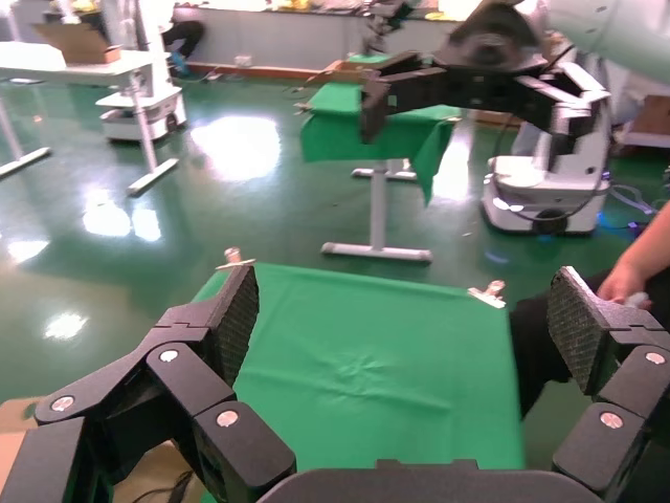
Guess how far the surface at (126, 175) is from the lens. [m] Estimated at 3.271 m.
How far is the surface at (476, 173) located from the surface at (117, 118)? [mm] 2857 mm
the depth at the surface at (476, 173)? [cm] The surface at (476, 173) sits about 320.8 cm away.
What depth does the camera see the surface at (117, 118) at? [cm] Close to 380.4 cm.
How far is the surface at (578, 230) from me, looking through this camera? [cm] Somewhere near 245.8 cm.
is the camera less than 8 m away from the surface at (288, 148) yes
